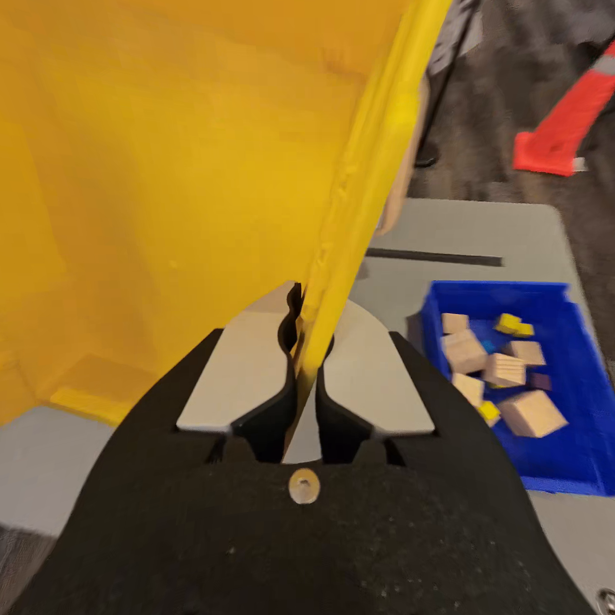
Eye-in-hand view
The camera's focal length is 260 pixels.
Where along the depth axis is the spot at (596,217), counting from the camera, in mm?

1358

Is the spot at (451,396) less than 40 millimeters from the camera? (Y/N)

N

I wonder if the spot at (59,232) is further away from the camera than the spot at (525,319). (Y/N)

N

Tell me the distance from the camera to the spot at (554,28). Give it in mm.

2083

